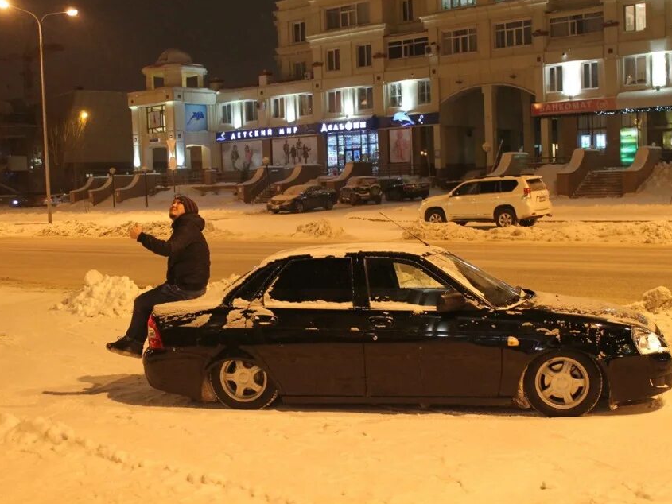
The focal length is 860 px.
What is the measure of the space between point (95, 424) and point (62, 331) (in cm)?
504

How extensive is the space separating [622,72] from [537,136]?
46.0 ft

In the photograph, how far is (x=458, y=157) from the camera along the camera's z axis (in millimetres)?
62055

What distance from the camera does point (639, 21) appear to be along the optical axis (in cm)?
5067

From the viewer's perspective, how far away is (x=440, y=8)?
58651mm

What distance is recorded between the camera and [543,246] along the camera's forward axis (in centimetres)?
2179

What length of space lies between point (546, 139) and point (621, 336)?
49696 millimetres

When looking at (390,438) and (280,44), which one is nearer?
(390,438)

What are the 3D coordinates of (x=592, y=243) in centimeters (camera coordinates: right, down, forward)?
(658, -21, 2208)

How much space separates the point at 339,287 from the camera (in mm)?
7141

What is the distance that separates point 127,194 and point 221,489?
61.8 m

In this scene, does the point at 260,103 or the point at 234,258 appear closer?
the point at 234,258

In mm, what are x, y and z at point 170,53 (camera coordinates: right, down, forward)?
(-14596, -17509, 76241)

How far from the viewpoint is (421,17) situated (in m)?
58.8

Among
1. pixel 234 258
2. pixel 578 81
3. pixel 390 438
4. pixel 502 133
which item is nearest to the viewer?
pixel 390 438

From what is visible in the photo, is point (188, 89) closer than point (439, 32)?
No

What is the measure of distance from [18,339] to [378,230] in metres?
19.2

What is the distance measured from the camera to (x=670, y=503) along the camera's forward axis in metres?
4.54

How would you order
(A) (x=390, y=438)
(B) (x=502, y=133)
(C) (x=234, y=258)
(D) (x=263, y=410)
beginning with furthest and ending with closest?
1. (B) (x=502, y=133)
2. (C) (x=234, y=258)
3. (D) (x=263, y=410)
4. (A) (x=390, y=438)

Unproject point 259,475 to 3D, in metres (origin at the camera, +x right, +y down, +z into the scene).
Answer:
(-0.46, 1.35, 5.22)

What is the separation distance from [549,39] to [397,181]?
1495cm

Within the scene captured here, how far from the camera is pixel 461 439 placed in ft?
19.2

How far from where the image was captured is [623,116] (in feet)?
175
